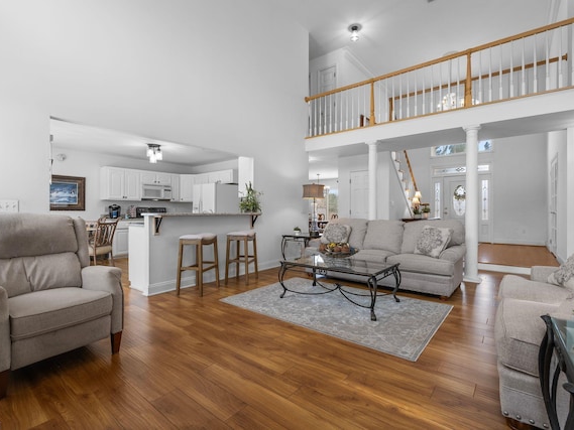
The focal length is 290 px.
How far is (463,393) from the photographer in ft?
5.80

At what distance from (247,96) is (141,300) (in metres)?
3.73

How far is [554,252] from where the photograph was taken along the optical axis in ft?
21.5

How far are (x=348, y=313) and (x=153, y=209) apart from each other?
6.11 meters

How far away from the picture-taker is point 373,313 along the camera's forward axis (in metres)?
2.92

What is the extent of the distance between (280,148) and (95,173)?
4.24 metres

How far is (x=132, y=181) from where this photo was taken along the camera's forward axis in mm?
7026

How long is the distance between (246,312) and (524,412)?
241cm

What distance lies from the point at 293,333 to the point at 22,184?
3072 mm

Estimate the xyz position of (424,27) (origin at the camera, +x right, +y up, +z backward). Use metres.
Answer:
(3.06, 4.19, -6.47)

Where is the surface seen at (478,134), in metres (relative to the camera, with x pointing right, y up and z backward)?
(3.23, 1.36, -4.86)

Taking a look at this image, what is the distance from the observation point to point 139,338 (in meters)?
2.60

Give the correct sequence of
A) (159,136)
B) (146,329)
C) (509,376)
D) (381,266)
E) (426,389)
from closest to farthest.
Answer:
(509,376) → (426,389) → (146,329) → (381,266) → (159,136)

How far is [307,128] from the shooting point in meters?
6.54

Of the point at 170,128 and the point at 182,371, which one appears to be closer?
the point at 182,371

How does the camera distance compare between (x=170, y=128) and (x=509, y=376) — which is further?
(x=170, y=128)

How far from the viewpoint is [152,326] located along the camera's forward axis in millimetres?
2872

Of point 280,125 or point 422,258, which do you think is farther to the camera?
point 280,125

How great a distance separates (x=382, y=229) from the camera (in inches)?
185

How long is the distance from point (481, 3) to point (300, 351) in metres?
7.26

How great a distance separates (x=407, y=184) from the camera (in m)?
8.23

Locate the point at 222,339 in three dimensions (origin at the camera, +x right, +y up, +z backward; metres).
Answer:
(-0.56, -1.09, -2.56)

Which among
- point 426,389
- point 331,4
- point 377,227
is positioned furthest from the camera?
point 331,4
